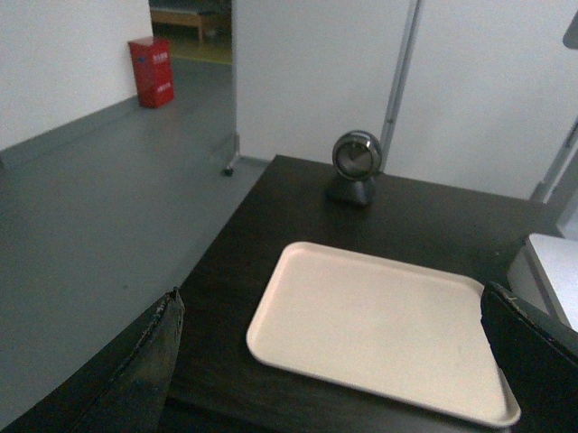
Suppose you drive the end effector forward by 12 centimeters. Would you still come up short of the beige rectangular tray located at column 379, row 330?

yes

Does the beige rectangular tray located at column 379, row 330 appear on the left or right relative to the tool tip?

right

